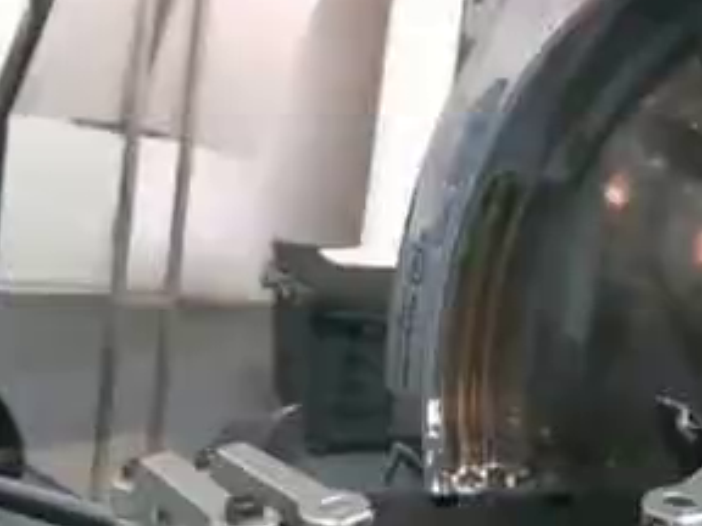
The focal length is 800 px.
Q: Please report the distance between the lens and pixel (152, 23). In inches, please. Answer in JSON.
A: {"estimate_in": 57.7}
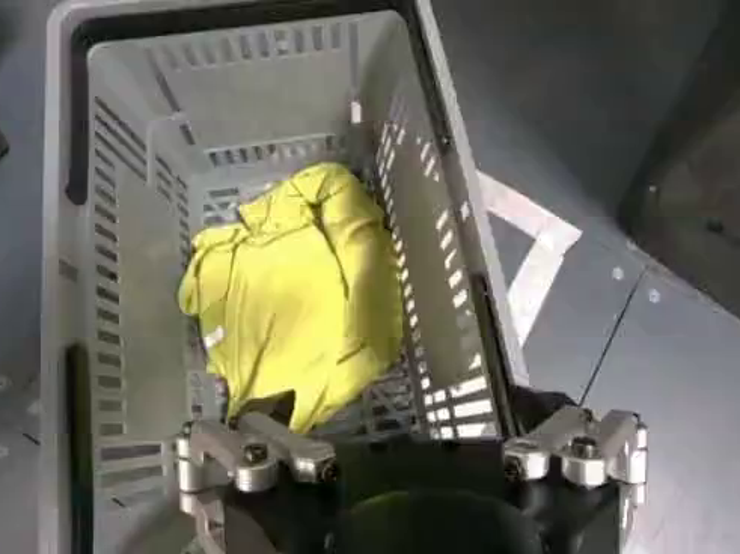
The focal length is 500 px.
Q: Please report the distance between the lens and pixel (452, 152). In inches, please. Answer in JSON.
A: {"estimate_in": 14.4}
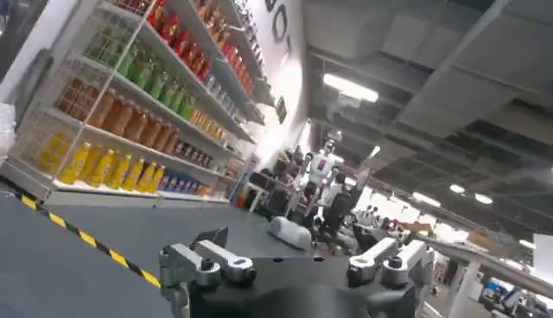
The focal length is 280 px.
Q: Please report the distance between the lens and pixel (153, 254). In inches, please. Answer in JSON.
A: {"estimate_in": 54.3}
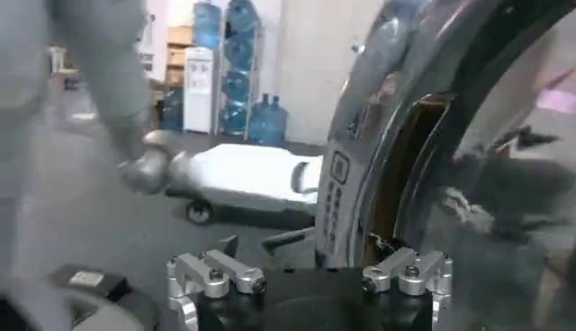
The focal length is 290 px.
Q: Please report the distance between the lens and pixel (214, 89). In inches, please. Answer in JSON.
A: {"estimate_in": 114.1}
